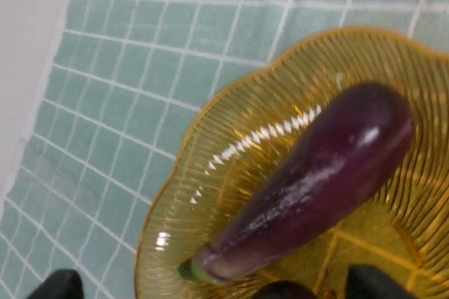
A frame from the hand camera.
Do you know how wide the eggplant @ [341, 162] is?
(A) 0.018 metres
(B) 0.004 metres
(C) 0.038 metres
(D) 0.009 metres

C

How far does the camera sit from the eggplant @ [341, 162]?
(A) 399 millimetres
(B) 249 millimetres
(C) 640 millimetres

B

